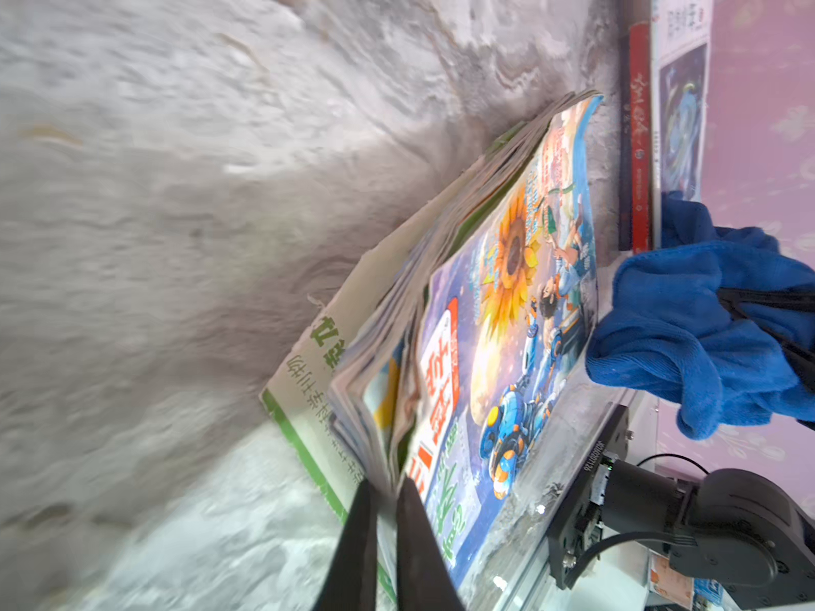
For the fingers to point straight at the book located at (672, 47), how much horizontal and vertical travel is needed? Give it in inches. Round it.
10 in right, 5 in up
fingers -> the cover located at (509, 319): lateral, vertical, depth? Give it in inches. Round it.
2 in right, 0 in up, 3 in forward
Which side would I find the cloth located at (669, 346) on relative to my fingers, left or right?
Right
